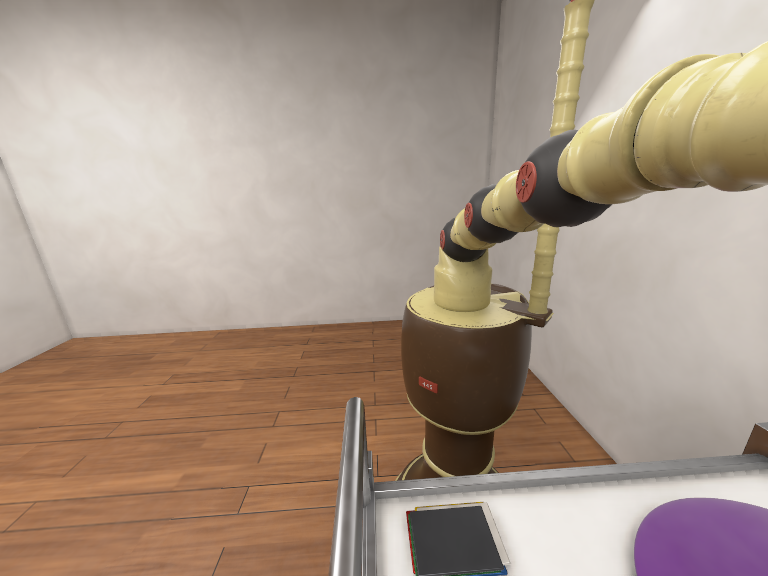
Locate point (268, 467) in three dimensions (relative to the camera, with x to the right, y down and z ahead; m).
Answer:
(-0.601, 0.935, 1.532)

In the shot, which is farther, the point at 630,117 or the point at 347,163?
the point at 347,163

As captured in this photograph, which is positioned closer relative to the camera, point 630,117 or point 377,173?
point 630,117

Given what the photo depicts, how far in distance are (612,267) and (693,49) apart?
2.774ft

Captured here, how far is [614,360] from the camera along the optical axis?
145.9cm

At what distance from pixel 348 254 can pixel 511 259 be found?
153.1cm

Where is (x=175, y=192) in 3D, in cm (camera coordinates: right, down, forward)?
(-194.2, -89.0, 274.0)

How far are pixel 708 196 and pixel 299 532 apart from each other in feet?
6.58

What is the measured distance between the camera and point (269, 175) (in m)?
2.74

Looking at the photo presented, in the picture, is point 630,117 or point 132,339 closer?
point 630,117

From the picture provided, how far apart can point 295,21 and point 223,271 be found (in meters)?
2.28

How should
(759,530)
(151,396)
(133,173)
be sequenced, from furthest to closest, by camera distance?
1. (133,173)
2. (151,396)
3. (759,530)

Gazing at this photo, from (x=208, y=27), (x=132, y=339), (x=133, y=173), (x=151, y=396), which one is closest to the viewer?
(x=151, y=396)

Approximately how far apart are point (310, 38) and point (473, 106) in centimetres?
149.5

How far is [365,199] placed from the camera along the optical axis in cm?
284.5

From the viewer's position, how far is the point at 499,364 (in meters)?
0.73

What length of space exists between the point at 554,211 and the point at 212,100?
3.16m

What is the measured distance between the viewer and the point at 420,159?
108.71 inches

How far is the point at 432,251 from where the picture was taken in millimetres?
3034

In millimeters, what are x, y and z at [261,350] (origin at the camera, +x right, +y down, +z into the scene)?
(-1130, 577, 2714)

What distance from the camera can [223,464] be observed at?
155.9 cm

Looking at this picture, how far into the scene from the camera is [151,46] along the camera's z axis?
2.40m

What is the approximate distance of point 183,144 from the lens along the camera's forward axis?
8.610 feet
